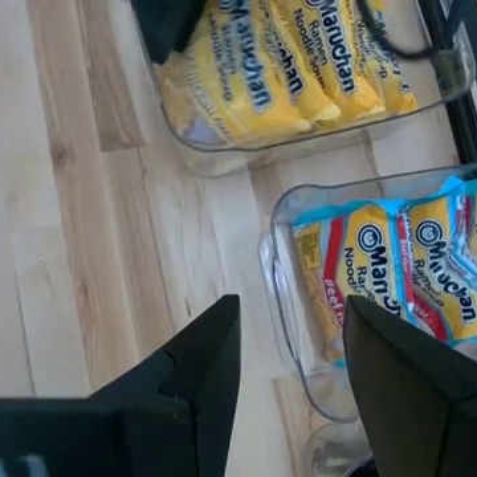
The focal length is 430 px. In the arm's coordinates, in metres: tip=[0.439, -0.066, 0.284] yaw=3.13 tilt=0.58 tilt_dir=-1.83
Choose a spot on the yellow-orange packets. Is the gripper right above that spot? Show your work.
Yellow-orange packets: pixel (286, 70)
Going straight down, the gripper lands at: (214, 325)
Offset right in the picture: about 0.049 m
Offset up in the picture: about 0.203 m
Picture right, in the arm's axes = (cos(yaw), sin(yaw)) = (cos(3.13), sin(3.13)) = (-1.000, 0.012)
Picture up, in the arm's axes = (-sin(yaw), cos(yaw)) = (-0.012, -1.000)
Move = offset right * picture right + offset up * picture up = 0.049 * (-1.000, 0.012) + 0.203 * (-0.012, -1.000) = (-0.051, -0.202) m
Goal = tip + move = (0.439, -0.066) + (-0.051, -0.202) = (0.388, -0.268) m
Distance to move = sqrt((-0.051)^2 + (-0.202)^2) = 0.208 m
Lined up (within 0.02 m)? 0.208 >= 0.02, so no
